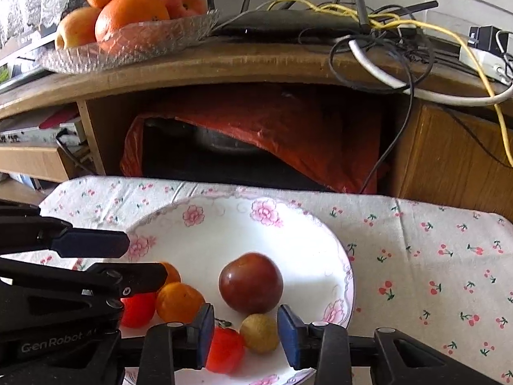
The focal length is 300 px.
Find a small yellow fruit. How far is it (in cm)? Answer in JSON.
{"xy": [260, 334], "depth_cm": 17.1}
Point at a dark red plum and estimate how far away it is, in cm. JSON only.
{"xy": [251, 283], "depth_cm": 18.2}
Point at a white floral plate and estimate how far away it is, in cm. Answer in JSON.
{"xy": [204, 236], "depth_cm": 25.2}
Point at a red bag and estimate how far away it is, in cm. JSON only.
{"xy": [265, 129], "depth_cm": 32.5}
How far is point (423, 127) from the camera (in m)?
0.23
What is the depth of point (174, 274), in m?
0.21
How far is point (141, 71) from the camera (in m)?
0.26
